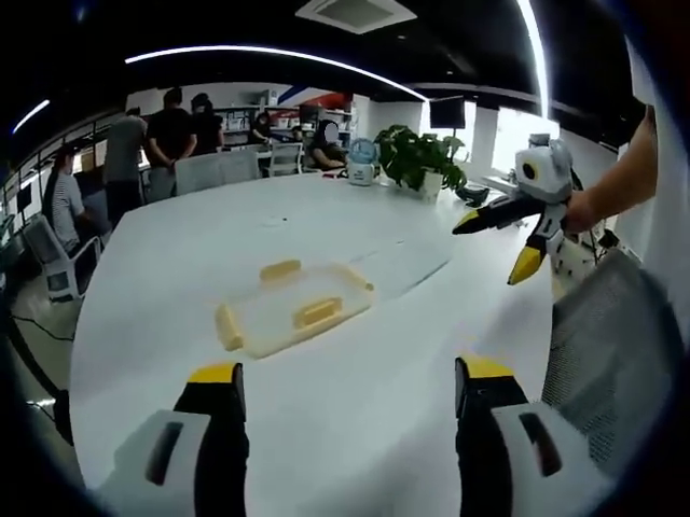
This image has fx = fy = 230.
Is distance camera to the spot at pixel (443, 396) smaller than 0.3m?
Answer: Yes
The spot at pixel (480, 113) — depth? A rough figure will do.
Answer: Roughly 416cm.
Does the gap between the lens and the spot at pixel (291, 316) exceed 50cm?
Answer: No
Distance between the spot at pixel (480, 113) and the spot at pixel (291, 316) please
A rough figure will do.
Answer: The distance is about 630cm.
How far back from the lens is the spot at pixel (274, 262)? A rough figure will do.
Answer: Somewhere near 37cm.
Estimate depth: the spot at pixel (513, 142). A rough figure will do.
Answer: That's 382cm.
